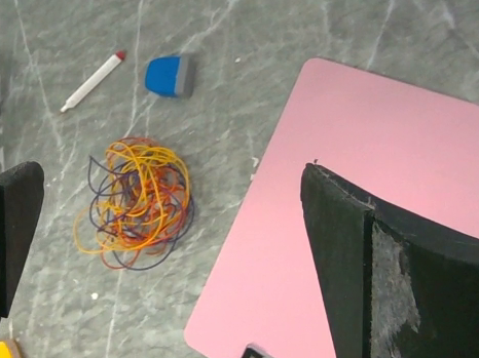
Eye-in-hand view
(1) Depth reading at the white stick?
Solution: 54.9 centimeters.
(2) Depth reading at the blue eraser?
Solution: 50.0 centimeters.
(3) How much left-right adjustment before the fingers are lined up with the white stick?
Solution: 8.6 centimeters to the left.
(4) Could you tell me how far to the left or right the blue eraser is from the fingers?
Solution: 1.6 centimeters to the left.
